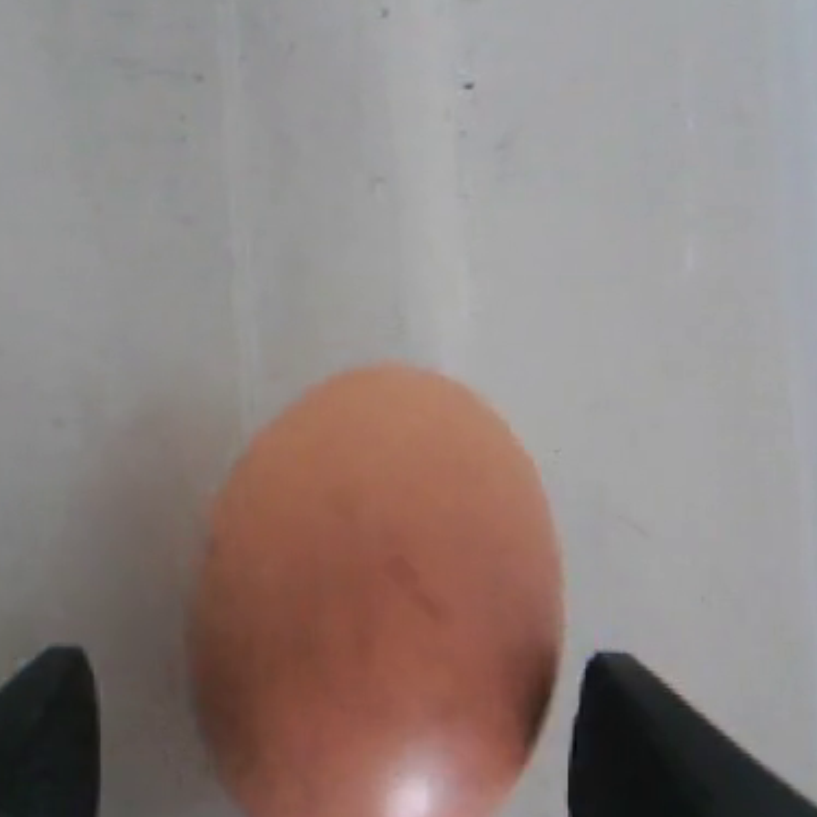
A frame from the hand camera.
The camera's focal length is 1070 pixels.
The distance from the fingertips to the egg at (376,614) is 1.9 centimeters.
